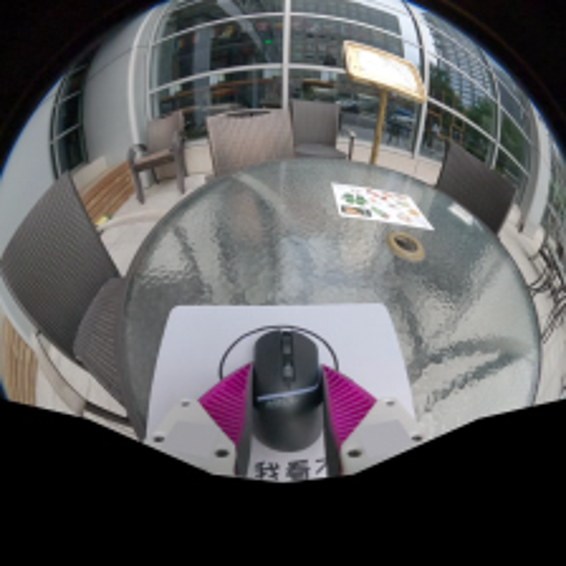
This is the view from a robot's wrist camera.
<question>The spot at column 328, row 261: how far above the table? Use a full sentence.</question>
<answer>Relative to the table, the height of the spot at column 328, row 261 is 0.0 cm.</answer>
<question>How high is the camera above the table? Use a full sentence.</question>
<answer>The camera is 21.5 cm above the table.</answer>
